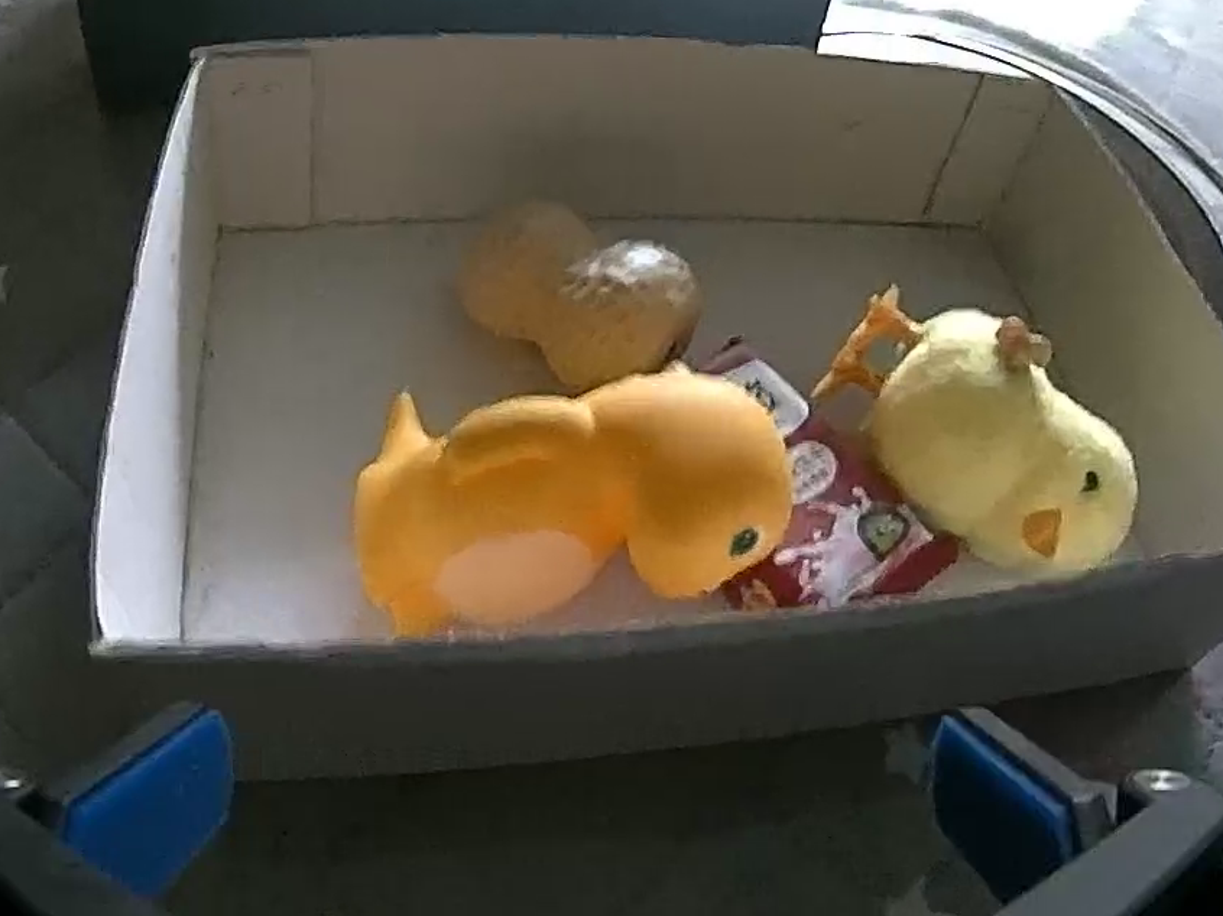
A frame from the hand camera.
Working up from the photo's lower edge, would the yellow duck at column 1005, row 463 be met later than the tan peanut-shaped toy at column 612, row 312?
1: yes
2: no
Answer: 2
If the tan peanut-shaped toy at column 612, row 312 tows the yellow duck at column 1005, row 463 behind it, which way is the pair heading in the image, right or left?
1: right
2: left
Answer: 2
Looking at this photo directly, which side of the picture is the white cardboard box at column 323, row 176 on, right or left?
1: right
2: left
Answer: 2
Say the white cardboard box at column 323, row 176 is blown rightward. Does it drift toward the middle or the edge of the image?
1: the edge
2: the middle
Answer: 2
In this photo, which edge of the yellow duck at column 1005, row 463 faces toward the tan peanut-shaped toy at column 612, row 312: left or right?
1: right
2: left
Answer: 2
